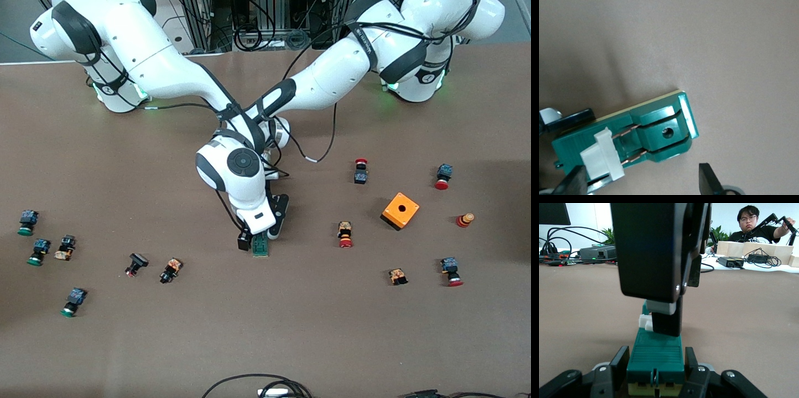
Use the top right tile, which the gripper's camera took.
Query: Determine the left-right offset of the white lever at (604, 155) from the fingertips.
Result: left: 2.8cm
